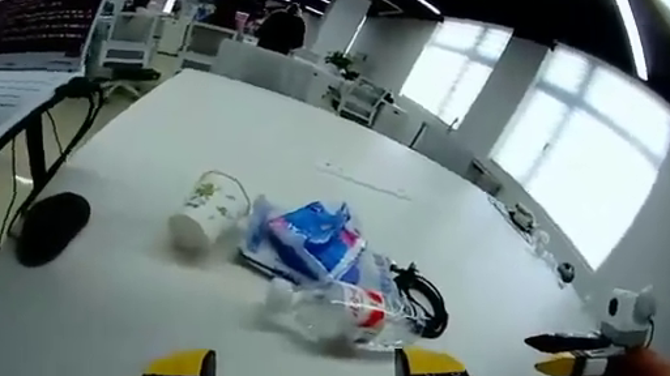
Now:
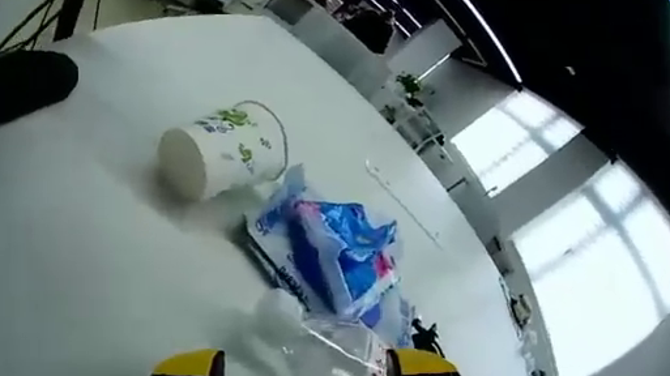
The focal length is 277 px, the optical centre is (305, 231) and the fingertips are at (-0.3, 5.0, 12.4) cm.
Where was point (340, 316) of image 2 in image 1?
[323, 283]
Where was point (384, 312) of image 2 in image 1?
[362, 270]
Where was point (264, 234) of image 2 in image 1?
[255, 252]
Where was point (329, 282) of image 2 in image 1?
[308, 264]
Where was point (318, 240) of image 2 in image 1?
[289, 241]
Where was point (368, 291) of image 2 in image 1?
[342, 260]
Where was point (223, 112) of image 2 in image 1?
[198, 190]
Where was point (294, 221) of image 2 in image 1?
[271, 234]
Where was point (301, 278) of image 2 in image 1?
[289, 268]
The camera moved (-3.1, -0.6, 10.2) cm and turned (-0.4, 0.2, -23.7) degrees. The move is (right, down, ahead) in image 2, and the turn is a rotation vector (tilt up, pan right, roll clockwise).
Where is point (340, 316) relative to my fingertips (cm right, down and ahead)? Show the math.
Same point in image 1: (323, 283)
Lens distortion: small
Without the rotation = (323, 283) rotated by (0.4, -0.2, 23.7) degrees = (300, 284)
Shift in x = 300 - 340 = -40 px
Pixels from centre = 300 - 305 = -5 px
Depth = (focal length * move right - pixels from centre * move ahead) / shift = (277 * (-3.1) - (-5) * 10.2) / (-40) = (-858.7 - (-51)) / (-40) = -807.7 / (-40) = 20.2 cm
Right of the camera ≈ 2.6 cm
Down from the camera ≈ 6.5 cm
From the fingertips = (right, down, depth) - fingertips = (2.6, 6.5, 20.2) - (-0.3, 5.0, 12.4) = (2.9, 1.5, 7.8) cm
Between the fingers? no
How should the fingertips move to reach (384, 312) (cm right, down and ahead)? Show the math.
Same point in image 1: (362, 270)
Lens distortion: too large to triangulate
Depth ≈ 26.6 cm
Right of the camera ≈ 8.1 cm
Down from the camera ≈ 8.3 cm
From the fingertips = (right, down, depth) - fingertips = (8.1, 8.3, 26.6) - (-0.3, 5.0, 12.4) = (8.4, 3.3, 14.2) cm
Between the fingers? no
